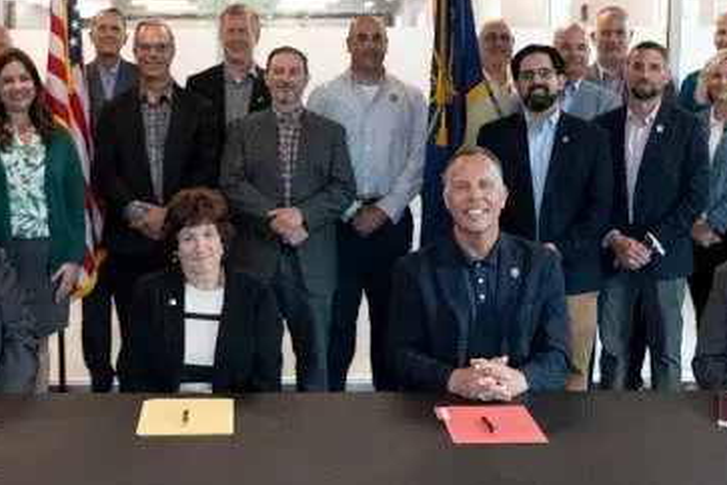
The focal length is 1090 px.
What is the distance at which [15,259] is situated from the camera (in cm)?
365

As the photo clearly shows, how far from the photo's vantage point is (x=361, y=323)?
19.4ft

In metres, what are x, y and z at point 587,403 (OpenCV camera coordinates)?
(0.49, 0.35, 2.47)

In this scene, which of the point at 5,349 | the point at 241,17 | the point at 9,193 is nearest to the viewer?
the point at 5,349

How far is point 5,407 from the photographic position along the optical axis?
7.70 feet

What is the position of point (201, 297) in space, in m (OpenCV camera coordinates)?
(-0.45, 0.15, 3.00)

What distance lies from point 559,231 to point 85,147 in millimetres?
1883

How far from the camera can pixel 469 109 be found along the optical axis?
455 centimetres

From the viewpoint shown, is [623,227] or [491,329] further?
[623,227]

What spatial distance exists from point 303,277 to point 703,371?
173 cm

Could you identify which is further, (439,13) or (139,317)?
(439,13)

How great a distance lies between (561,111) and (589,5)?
1.96m

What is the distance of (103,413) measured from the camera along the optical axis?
2.32 m

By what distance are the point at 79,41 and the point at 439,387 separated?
2.70m

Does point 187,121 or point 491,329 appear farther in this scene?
point 187,121

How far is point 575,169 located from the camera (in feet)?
12.9

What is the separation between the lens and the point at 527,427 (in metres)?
2.27

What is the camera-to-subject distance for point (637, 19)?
5971mm

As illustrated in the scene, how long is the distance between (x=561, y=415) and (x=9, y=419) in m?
1.17

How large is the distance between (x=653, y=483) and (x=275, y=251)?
2.31 m

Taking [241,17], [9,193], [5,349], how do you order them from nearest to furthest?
[5,349], [9,193], [241,17]

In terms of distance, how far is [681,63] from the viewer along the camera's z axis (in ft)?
19.9

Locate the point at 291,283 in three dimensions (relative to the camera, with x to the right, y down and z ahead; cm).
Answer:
(-28, 15, 414)
